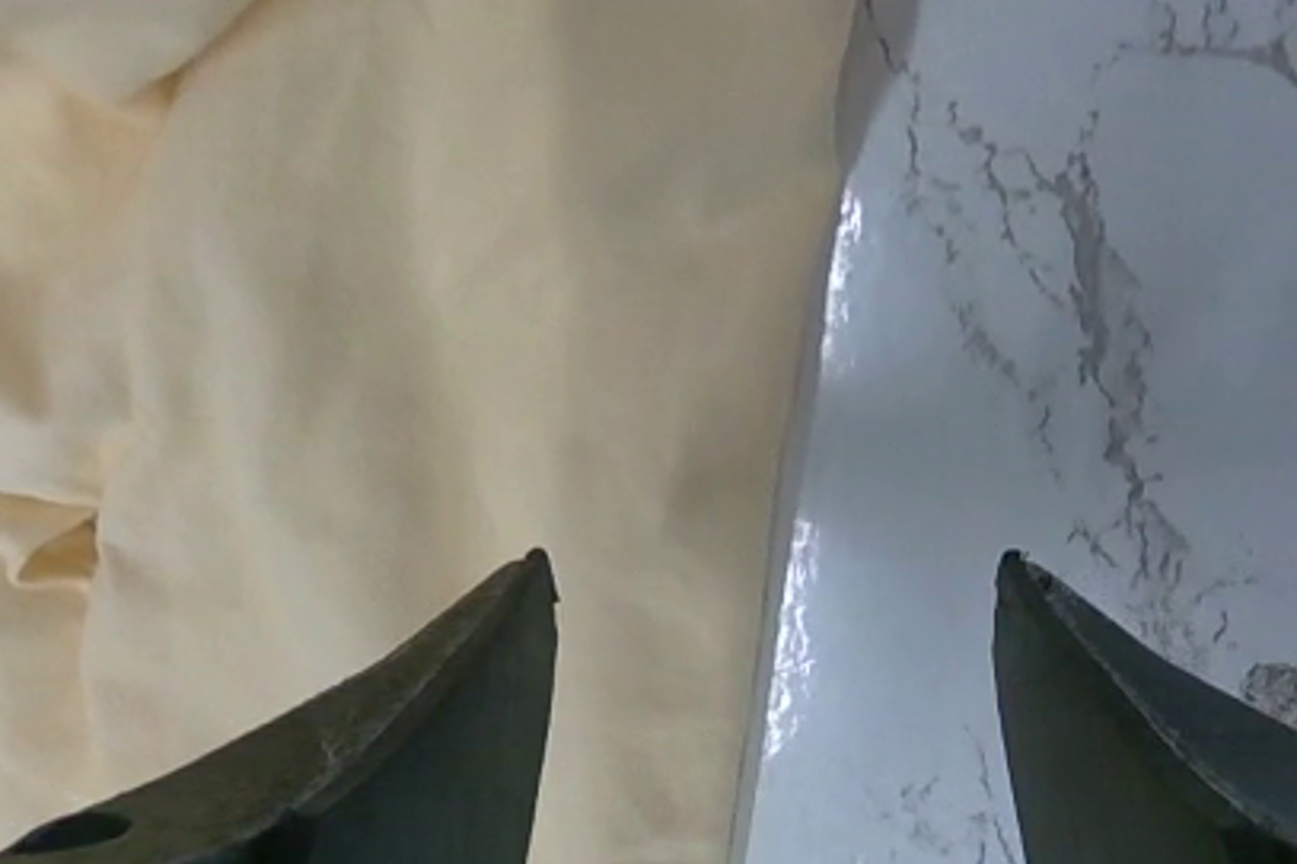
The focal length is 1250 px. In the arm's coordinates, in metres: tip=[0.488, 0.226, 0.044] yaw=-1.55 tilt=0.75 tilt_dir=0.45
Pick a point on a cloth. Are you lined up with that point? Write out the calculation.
Cloth: at (307, 52)
Spot straight below the gripper: (841, 536)
Error right in the picture ≈ -0.066 m
Error up in the picture ≈ 0.065 m
Picture right, in the arm's axes = (cos(yaw), sin(yaw)) = (cos(-1.55), sin(-1.55)) = (0.021, -1.000)
Picture up, in the arm's axes = (-sin(yaw), cos(yaw)) = (1.000, 0.021)
Move = error right * picture right + error up * picture up = -0.066 * (0.021, -1.000) + 0.065 * (1.000, 0.021) = (0.064, 0.067) m
New position = tip + move = (0.488, 0.226) + (0.064, 0.067) = (0.552, 0.293) m
Distance to move = sqrt(0.064^2 + 0.067^2) = 0.093 m
Lined up (within 0.02 m)? 0.093 >= 0.02, so no
